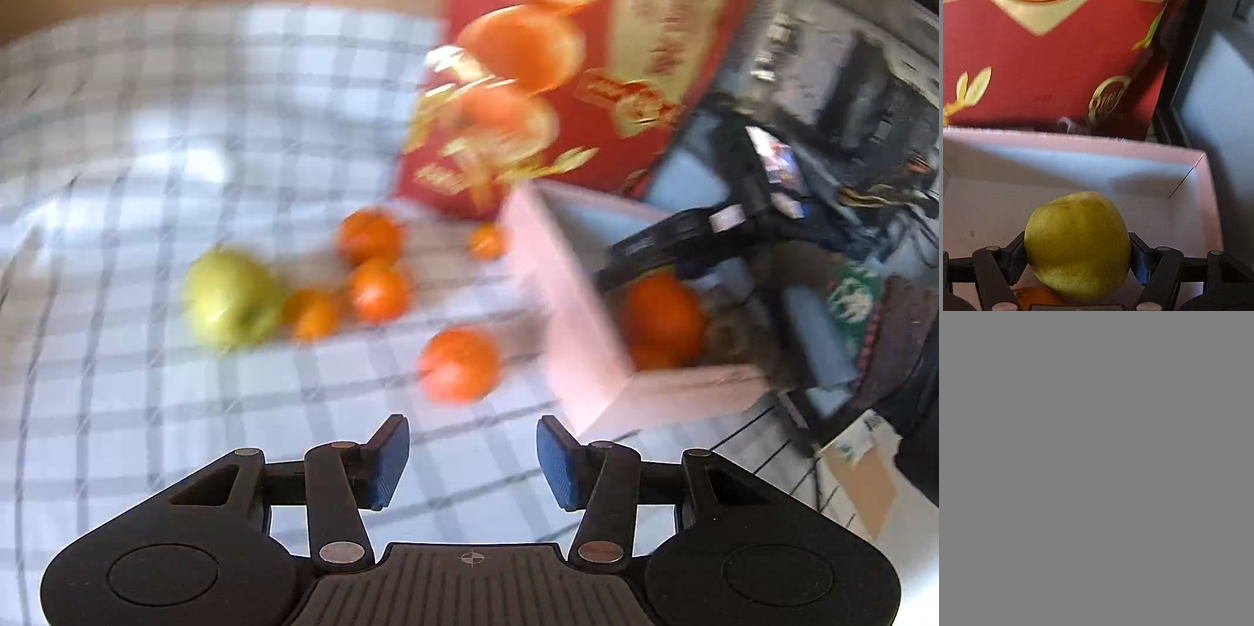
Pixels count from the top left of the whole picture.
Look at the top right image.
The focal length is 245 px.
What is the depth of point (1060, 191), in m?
0.187
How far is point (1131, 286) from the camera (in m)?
0.155
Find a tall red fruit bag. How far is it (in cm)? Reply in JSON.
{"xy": [1021, 46], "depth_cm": 10.7}
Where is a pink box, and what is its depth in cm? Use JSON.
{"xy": [1208, 207], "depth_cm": 12.6}
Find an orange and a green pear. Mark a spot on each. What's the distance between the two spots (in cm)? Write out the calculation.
Orange: at (1038, 297), depth ≈ 10.0 cm
Green pear: at (1077, 246), depth ≈ 9.9 cm
Gap in the image plane ≈ 3.1 cm
Depth gap = 10.0 − 9.9 = 0.1 cm
Distance = √(gap in the image plane² + depth gap²) = √(3.1² + 0.1²) = 3.1 cm
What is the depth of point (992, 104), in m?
0.138
